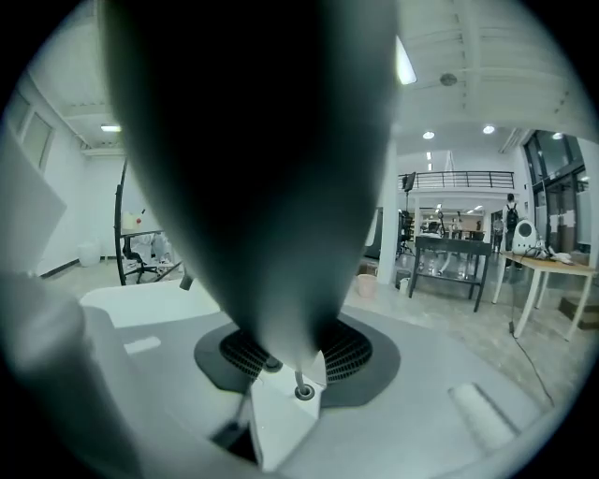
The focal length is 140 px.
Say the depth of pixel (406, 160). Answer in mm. 5330
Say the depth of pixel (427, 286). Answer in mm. 1669
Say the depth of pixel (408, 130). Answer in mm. 1690
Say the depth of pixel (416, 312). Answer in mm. 1210
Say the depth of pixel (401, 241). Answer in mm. 3281
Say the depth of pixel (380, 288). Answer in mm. 1907
